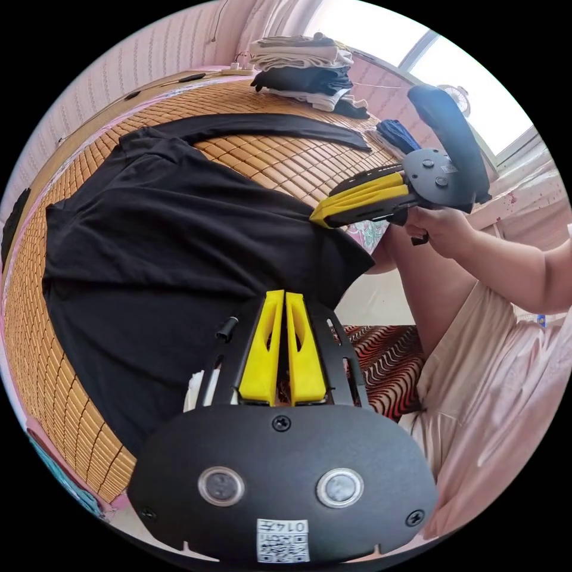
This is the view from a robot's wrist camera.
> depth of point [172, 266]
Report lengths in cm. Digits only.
19.3
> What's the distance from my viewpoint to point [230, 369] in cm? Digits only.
6.7
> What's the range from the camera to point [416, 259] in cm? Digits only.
32.1
